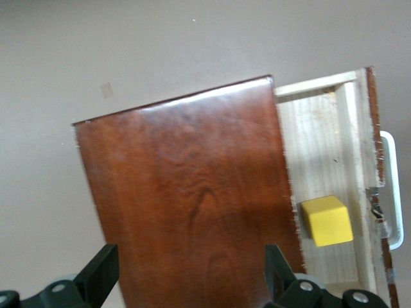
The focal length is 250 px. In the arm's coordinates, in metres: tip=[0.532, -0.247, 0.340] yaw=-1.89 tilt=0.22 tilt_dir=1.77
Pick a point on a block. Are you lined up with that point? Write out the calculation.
Block: pixel (327, 220)
Going straight down, the gripper lands at: (220, 185)
Offset right in the picture ~ 0.134 m
Offset up in the picture ~ -0.056 m
Picture right, in the arm's axes = (cos(yaw), sin(yaw)) = (cos(-1.89), sin(-1.89)) = (-0.314, -0.949)
Picture up, in the arm's axes = (-sin(yaw), cos(yaw)) = (0.949, -0.314)
Move = offset right * picture right + offset up * picture up = 0.134 * (-0.314, -0.949) + (-0.056) * (0.949, -0.314) = (-0.095, -0.110) m
Goal = tip + move = (0.532, -0.247) + (-0.095, -0.110) = (0.437, -0.357) m
Distance to move = sqrt((-0.095)**2 + (-0.110)**2) = 0.145 m
Lined up (within 0.02 m)? 0.145 >= 0.02, so no
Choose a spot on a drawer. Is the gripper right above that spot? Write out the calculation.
Drawer: pixel (320, 141)
Going straight down, the gripper lands at: (220, 185)
Offset right in the picture ~ 0.137 m
Offset up in the picture ~ 0.038 m
Picture right, in the arm's axes = (cos(yaw), sin(yaw)) = (cos(-1.89), sin(-1.89)) = (-0.314, -0.949)
Picture up, in the arm's axes = (-sin(yaw), cos(yaw)) = (0.949, -0.314)
Move = offset right * picture right + offset up * picture up = 0.137 * (-0.314, -0.949) + 0.038 * (0.949, -0.314) = (-0.007, -0.142) m
Goal = tip + move = (0.532, -0.247) + (-0.007, -0.142) = (0.525, -0.389) m
Distance to move = sqrt((-0.007)**2 + (-0.142)**2) = 0.142 m
Lined up (within 0.02 m)? 0.142 >= 0.02, so no
